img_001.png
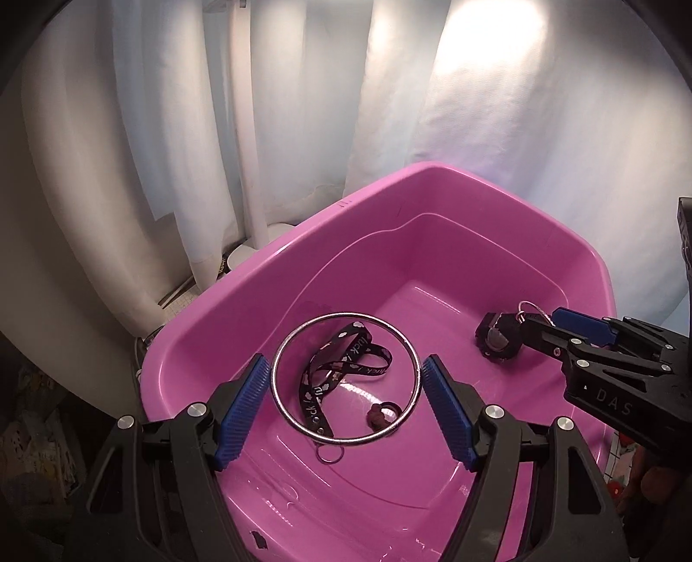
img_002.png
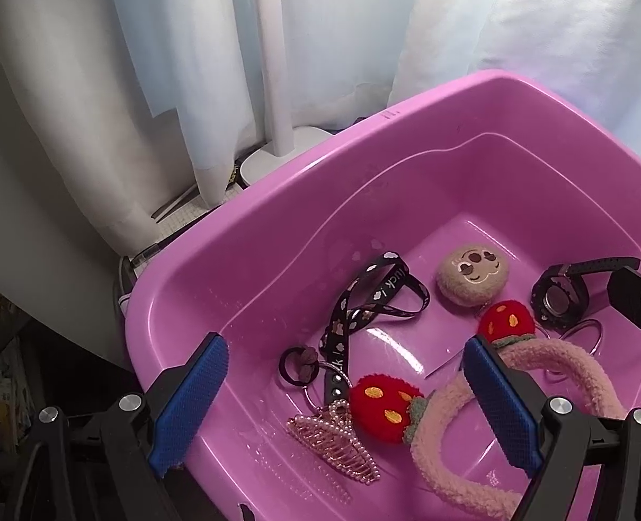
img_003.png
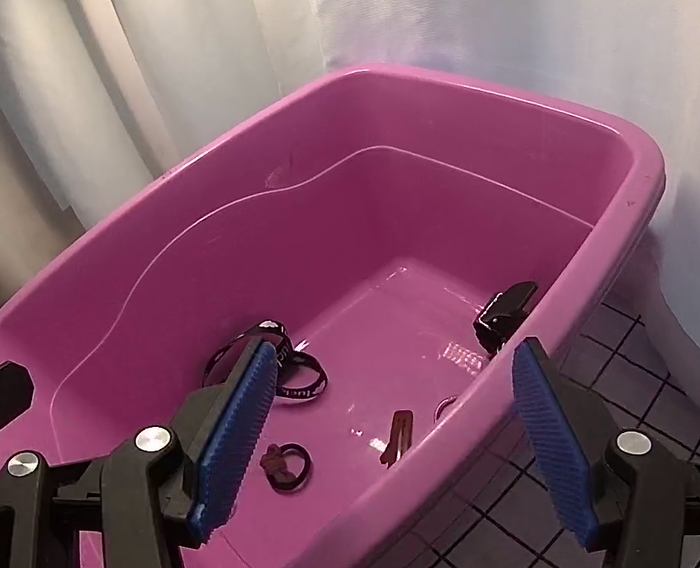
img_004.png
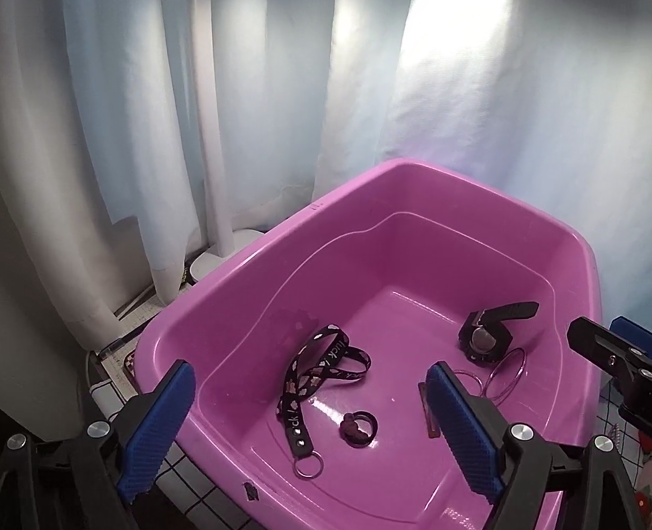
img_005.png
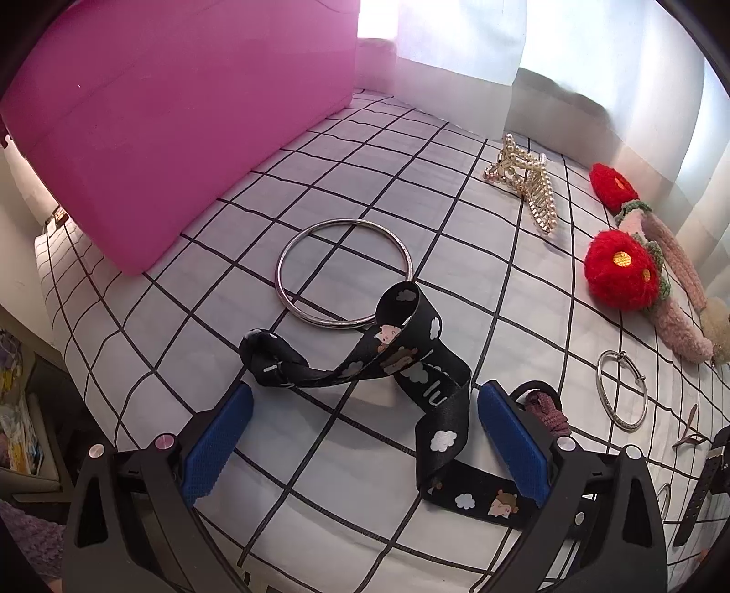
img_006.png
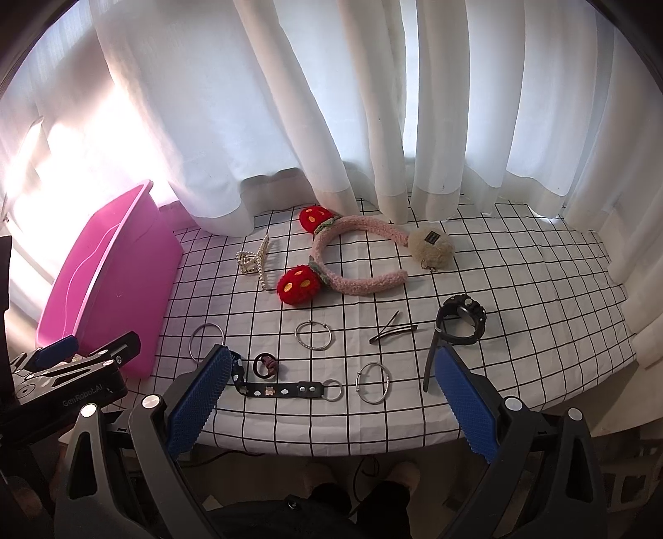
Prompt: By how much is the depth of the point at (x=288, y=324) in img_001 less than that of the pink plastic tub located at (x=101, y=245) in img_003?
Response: 6.8 cm

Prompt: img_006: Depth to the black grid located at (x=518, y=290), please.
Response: 32.7 cm

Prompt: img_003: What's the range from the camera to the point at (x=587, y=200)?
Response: 23.0 cm

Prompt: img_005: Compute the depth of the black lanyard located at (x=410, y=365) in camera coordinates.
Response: 10.0 cm

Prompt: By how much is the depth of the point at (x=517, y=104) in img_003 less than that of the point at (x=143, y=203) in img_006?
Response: 10.9 cm

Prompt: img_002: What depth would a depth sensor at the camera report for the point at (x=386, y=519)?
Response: 21.0 cm

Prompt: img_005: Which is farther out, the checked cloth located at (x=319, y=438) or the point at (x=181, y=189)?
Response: the point at (x=181, y=189)

